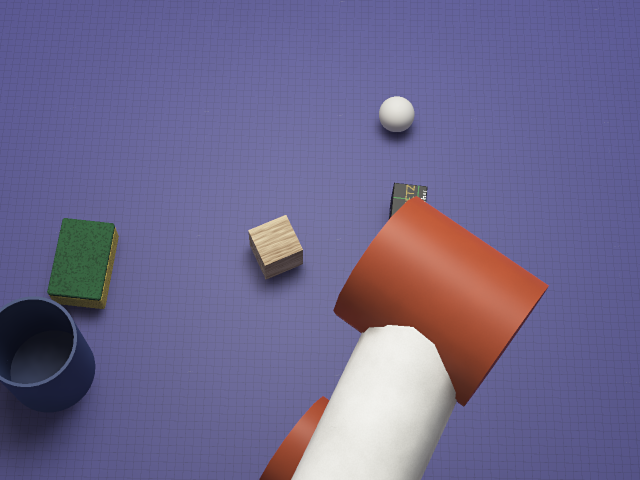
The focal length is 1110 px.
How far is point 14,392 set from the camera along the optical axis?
106.9cm

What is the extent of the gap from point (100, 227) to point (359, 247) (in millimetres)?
276

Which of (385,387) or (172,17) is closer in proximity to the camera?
(385,387)

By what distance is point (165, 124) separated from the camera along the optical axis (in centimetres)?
125.3

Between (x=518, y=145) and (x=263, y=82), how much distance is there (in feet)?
0.979

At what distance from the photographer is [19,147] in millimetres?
1238

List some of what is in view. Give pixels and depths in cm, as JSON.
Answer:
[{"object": "sponge", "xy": [83, 263], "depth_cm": 115.3}, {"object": "block", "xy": [276, 247], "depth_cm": 115.5}]

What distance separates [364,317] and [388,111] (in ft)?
1.754

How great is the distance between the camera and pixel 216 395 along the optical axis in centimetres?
114.0

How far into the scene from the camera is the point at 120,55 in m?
1.285

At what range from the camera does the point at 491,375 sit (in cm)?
115.4

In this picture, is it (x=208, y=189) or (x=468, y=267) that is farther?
(x=208, y=189)

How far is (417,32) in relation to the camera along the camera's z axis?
4.281ft

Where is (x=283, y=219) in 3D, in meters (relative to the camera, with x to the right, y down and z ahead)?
(-0.038, -0.021, 1.167)

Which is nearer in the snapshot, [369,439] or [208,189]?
[369,439]

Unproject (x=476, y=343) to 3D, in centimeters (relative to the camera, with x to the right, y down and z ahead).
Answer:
(9.8, 6.5, 69.7)

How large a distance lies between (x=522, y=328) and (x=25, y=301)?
50.8cm

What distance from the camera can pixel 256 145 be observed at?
124.6 cm
